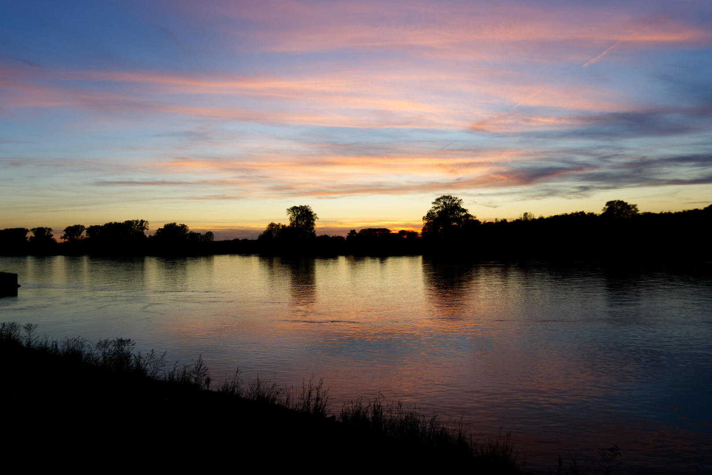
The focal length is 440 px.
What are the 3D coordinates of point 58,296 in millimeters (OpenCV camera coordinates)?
(-39471, 7807, 59094)

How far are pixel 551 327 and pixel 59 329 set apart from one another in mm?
38562

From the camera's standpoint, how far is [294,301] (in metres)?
53.5

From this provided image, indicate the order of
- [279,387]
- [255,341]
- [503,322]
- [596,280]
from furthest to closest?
[596,280], [503,322], [255,341], [279,387]

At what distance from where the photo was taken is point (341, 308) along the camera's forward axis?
157 ft

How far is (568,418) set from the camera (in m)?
15.9

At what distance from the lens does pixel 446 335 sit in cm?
3228

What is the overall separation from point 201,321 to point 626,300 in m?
43.5

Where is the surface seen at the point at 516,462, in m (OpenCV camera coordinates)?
(4.42, 6.22, 12.28)

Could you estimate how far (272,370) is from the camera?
2269 centimetres

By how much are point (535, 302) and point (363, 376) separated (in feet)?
107

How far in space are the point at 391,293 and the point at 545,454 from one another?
4949 cm

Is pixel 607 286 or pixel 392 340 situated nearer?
pixel 392 340

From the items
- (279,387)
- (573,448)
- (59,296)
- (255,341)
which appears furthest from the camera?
(59,296)

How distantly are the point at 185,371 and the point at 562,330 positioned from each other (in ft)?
89.9

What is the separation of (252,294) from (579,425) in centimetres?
5197

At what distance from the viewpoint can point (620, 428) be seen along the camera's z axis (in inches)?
592

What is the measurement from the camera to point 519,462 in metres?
12.3

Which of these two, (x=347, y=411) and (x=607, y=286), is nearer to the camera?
(x=347, y=411)

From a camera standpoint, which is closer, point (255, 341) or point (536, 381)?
point (536, 381)

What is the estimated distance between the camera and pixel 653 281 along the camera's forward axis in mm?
66438

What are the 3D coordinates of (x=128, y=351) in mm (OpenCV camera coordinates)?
(-10810, 5437, 21172)

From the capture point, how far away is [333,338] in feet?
103
